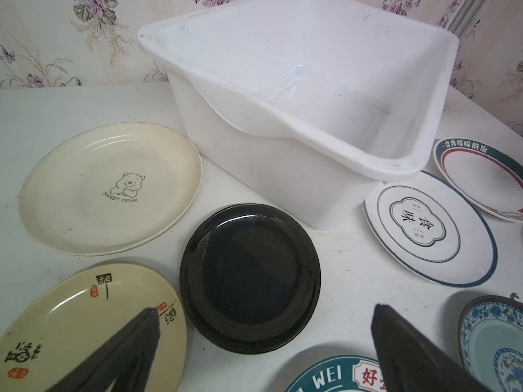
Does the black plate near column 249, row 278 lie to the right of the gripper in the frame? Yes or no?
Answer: No.
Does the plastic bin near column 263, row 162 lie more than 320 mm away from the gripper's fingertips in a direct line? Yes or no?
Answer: No.
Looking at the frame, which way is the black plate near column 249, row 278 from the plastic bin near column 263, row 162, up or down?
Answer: Down.
